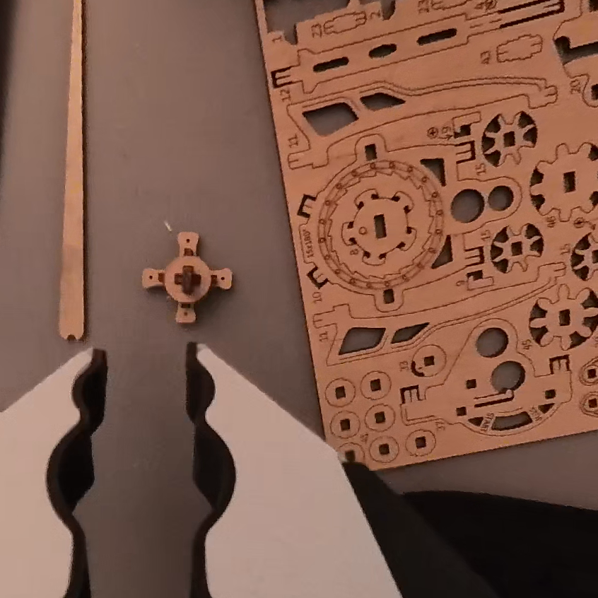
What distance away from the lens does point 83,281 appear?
0.183m

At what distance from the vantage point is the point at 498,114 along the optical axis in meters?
0.208

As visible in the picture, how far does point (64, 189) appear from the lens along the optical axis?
183 millimetres

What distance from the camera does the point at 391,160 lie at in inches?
7.97

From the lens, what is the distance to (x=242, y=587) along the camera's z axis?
0.069 meters

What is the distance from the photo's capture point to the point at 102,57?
7.19 inches

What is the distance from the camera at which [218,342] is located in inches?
7.78

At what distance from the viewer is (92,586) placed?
19.5 centimetres
